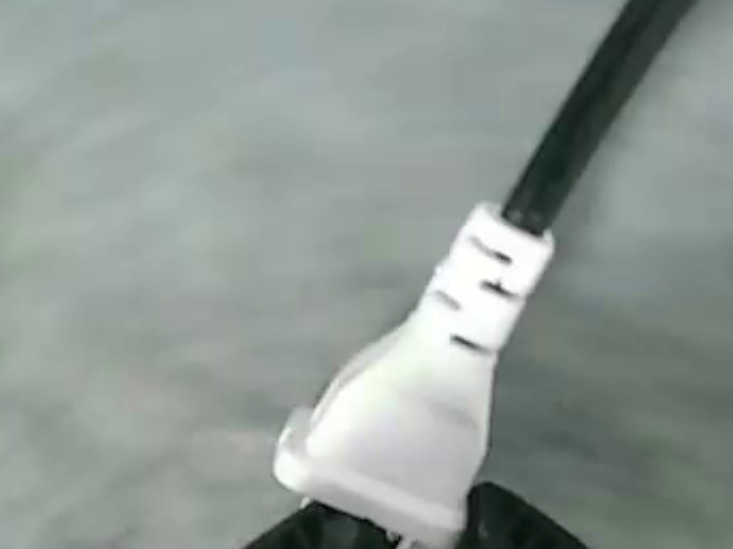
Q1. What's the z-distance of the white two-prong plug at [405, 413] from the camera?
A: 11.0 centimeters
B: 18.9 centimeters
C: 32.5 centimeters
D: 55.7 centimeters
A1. A

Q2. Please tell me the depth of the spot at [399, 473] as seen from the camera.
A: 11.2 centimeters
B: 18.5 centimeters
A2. A

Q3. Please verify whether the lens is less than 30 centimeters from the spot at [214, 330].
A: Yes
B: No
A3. A

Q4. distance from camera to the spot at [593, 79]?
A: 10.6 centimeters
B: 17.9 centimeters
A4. A

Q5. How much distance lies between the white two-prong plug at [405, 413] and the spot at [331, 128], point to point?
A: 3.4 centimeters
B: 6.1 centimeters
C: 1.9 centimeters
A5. A

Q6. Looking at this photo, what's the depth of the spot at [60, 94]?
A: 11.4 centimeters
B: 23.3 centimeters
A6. A

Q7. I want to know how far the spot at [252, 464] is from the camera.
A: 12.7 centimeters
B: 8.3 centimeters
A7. A

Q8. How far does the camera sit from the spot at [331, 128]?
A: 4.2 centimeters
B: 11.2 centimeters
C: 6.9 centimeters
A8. B

